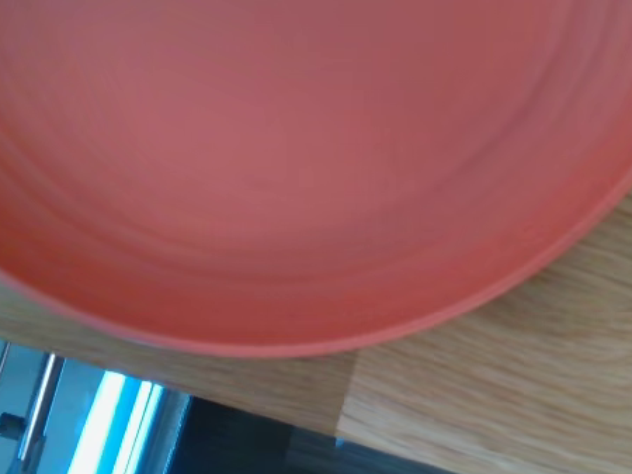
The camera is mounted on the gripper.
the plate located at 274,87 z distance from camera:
21.0 cm
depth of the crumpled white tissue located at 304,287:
Crumpled white tissue not visible
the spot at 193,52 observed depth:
21.1 cm
